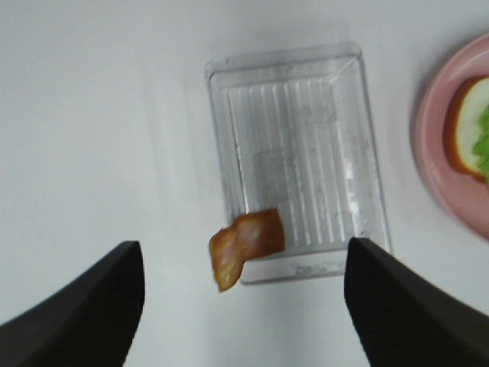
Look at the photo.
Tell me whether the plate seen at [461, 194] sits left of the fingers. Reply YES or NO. NO
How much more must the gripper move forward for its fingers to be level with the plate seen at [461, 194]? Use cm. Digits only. 22.1
